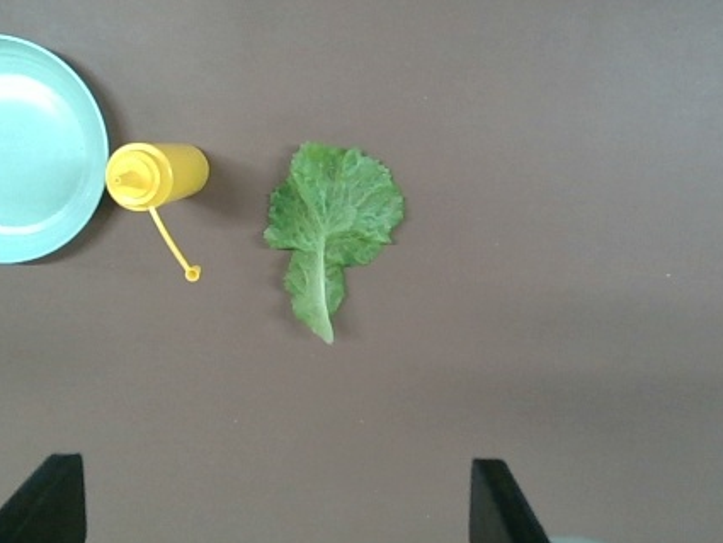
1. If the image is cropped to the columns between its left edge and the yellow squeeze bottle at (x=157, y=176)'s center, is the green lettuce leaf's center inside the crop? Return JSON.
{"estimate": "no"}
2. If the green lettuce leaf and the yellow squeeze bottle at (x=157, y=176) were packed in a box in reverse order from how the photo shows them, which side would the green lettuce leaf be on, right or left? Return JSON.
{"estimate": "left"}
